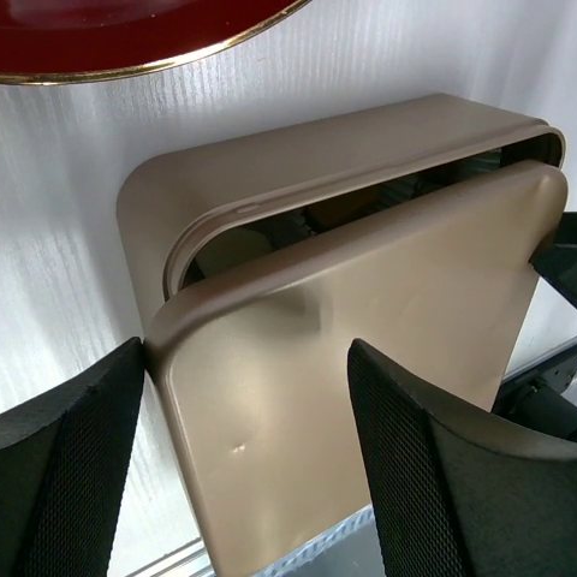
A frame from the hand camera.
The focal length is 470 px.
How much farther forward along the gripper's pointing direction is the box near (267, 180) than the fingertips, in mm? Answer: Along the tool axis, the box near (267, 180) sits beyond the tool tip by 42 millimeters.
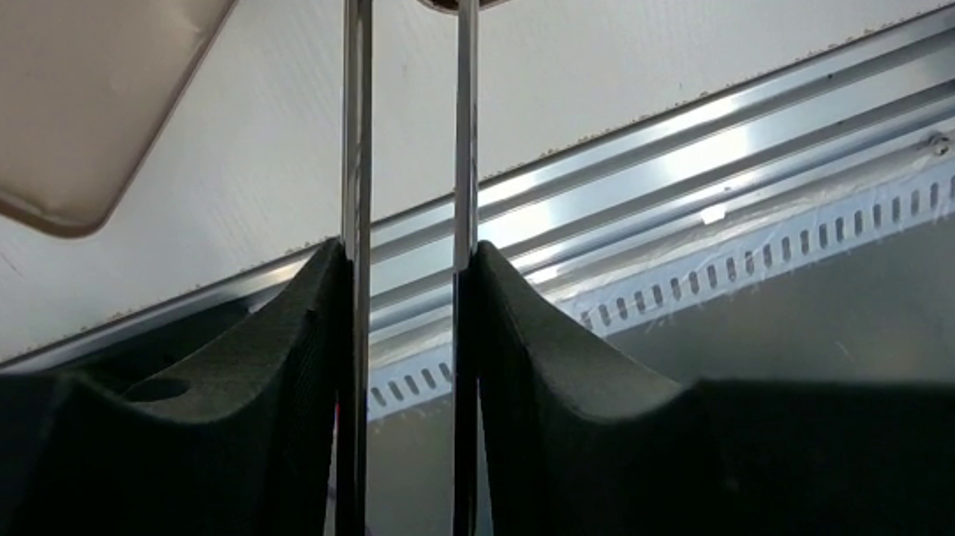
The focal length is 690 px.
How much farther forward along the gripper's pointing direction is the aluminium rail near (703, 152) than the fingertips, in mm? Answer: Along the tool axis, the aluminium rail near (703, 152) sits beyond the tool tip by 157 millimeters.
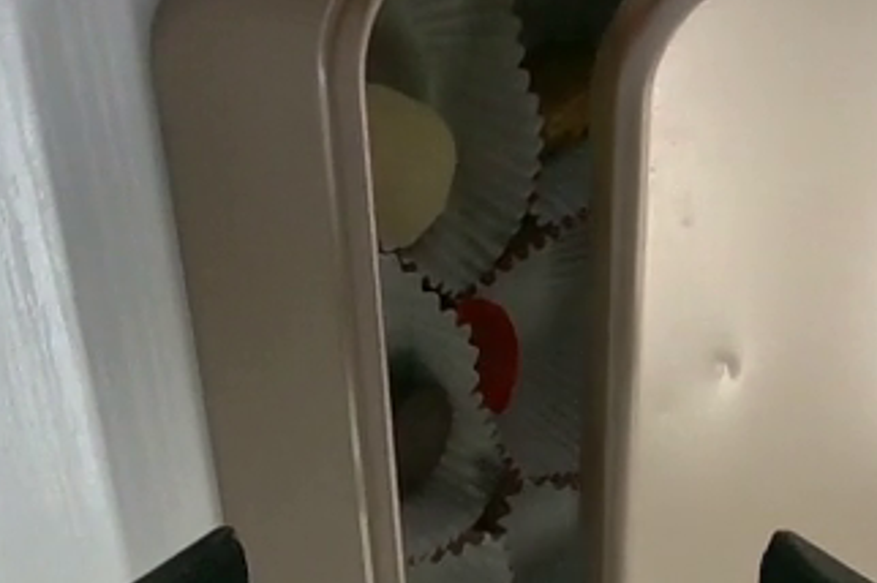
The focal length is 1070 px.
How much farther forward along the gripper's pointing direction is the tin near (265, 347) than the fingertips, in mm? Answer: Along the tool axis, the tin near (265, 347) sits beyond the tool tip by 60 millimeters.
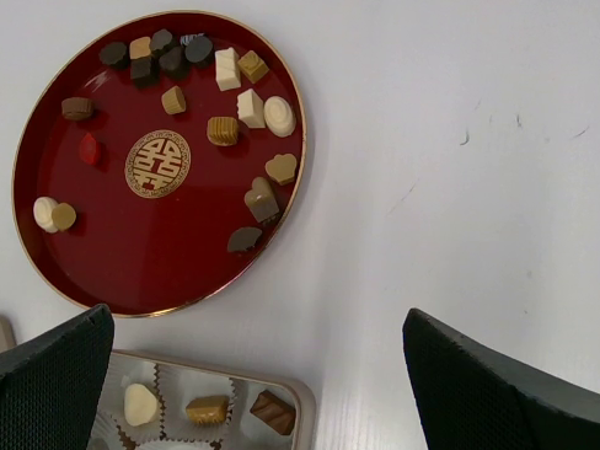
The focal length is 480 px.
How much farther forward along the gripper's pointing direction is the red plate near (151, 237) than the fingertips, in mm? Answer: Along the tool axis, the red plate near (151, 237) sits beyond the tool tip by 221 millimeters.
